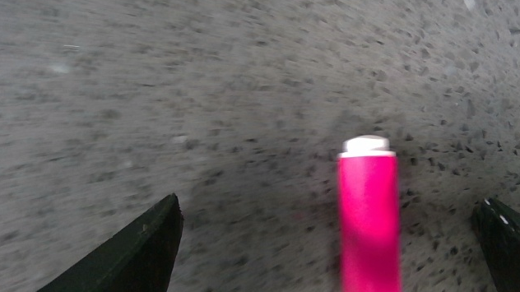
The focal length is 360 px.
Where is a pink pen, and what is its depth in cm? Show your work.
Location: (369, 196)
Opposite edges: (340, 228), (399, 227)
Size in pixels = sqrt((399 - 340)**2 + (228 - 227)**2) = 59 px
Real size ~ 1.6 cm
Distance = focal length * real size / size in pixels = 360 * 1.6 / 59 = 9.8 cm
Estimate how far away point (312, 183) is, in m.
0.108
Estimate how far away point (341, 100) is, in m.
0.112
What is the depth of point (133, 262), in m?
0.074
